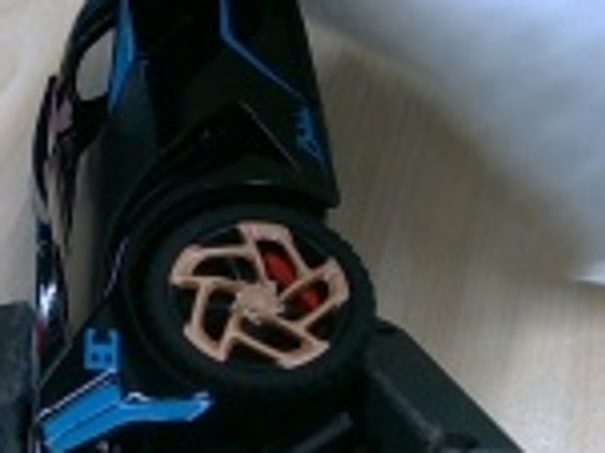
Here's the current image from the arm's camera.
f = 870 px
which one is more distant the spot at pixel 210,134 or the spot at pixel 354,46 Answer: spot at pixel 354,46
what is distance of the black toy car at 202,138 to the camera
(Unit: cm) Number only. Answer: 9.2
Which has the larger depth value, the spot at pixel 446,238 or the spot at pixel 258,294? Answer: spot at pixel 446,238
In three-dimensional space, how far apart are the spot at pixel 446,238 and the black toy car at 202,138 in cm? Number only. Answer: 9.6
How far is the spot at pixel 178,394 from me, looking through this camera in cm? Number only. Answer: 7.7
